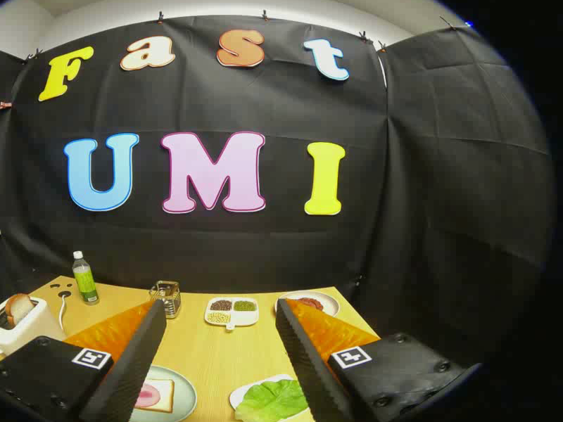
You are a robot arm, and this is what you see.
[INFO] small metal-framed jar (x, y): <169, 297>
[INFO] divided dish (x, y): <231, 313>
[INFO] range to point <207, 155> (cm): 75
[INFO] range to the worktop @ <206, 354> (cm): 44
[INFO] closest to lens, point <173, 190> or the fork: Fork not found
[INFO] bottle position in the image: <84, 278>
